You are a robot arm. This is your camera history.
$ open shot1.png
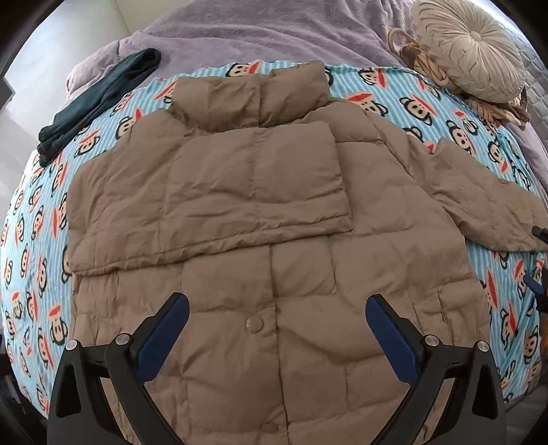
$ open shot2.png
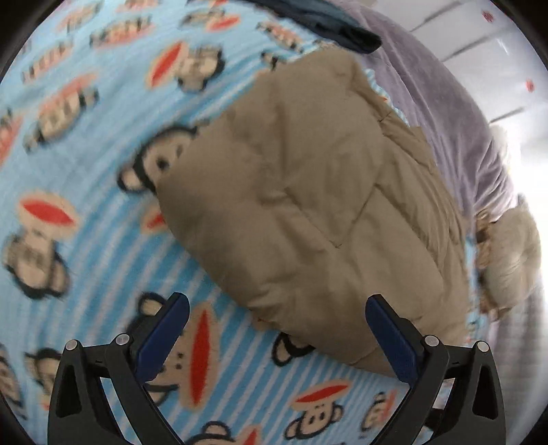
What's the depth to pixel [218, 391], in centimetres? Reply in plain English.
Roughly 11.6 centimeters from the viewpoint.
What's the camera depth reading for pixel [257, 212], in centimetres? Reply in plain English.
I'd say 11.4 centimeters.
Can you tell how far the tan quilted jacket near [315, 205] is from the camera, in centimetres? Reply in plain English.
Maybe 12.6 centimeters.
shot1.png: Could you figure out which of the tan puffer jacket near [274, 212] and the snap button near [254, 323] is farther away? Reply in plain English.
The tan puffer jacket is more distant.
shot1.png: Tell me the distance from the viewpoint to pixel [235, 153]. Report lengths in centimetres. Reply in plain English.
Roughly 21.7 centimeters.
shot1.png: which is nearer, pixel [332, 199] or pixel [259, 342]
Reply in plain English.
Pixel [259, 342] is nearer the lens.
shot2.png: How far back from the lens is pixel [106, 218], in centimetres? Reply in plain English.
I'd estimate 10.1 centimeters.
